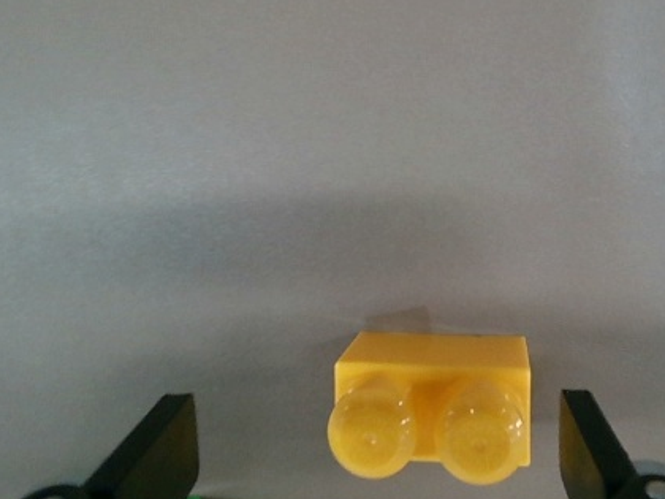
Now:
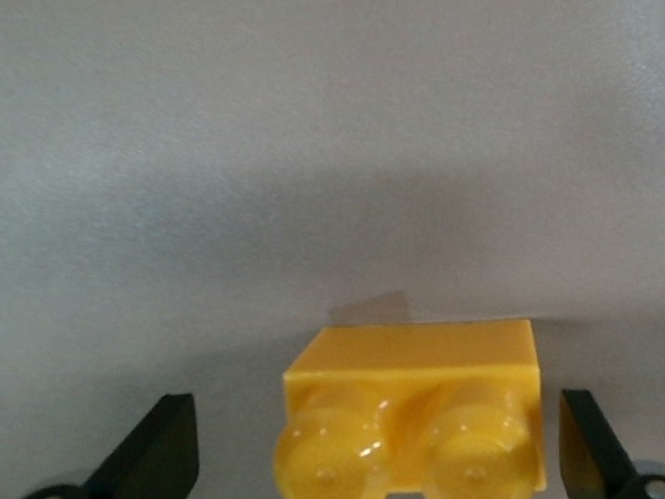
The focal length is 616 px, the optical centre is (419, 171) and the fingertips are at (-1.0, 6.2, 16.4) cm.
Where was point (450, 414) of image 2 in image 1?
[462, 400]
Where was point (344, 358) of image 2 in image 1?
[379, 355]
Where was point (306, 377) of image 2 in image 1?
[351, 367]
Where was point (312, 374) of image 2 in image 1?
[356, 364]
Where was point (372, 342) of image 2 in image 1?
[401, 345]
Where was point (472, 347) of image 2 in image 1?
[480, 353]
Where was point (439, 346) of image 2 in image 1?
[453, 351]
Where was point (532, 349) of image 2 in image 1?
[526, 357]
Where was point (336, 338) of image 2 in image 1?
[371, 339]
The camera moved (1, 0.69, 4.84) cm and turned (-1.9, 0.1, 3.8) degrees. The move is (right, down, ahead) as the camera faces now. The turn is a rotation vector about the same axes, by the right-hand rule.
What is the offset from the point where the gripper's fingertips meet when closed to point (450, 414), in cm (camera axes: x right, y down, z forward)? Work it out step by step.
Same point in image 1: (462, 400)
Lens distortion: small
Corrected for the turn = (462, 400) rotated by (1.9, -0.1, -3.8) degrees = (475, 374)
Shift in y = 374 - 414 = -40 px
Pixels from centre = 374 - 171 = 203 px
Depth = (focal length · move down - pixels from centre · move ahead) / shift = (616 · 0.69 - 203 · 4.84) / (-40) = (425.04 - 982.52) / (-40) = -557.48 / (-40) = 13.9 cm
Right of the camera = (x - centre x) · depth / focal length = (450 - 419) · 13.9 / 616 = 0.7 cm
Down from the camera = (y - centre y) · depth / focal length = (414 - 171) · 13.9 / 616 = 5.5 cm
From the fingertips = (right, down, depth) - fingertips = (0.7, 5.5, 13.9) - (-1.0, 6.2, 16.4) = (1.7, -0.7, -2.5) cm
Between the fingers? yes
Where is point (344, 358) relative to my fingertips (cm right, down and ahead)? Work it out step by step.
Same point in image 1: (379, 355)
Lens distortion: small
Corrected for the turn = (379, 355) rotated by (1.9, -0.1, -3.8) degrees = (390, 335)
Shift in x = 390 - 344 = 46 px
Pixels from centre = 390 - 419 = -29 px
Depth = (focal length · move right - pixels from centre · move ahead) / shift = (616 · 1 - (-29) · 4.84) / 46 = (616 - (-140.36)) / 46 = 756.36 / 46 = 16.4 cm
Right of the camera = (x - centre x) · depth / focal length = (344 - 419) · 16.4 / 616 = -2.0 cm
Down from the camera = (y - centre y) · depth / focal length = (358 - 171) · 16.4 / 616 = 5.0 cm
From the fingertips = (right, down, depth) - fingertips = (-2.0, 5.0, 16.4) - (-1.0, 6.2, 16.4) = (-1.0, -1.2, 0.0) cm
Between the fingers? maybe
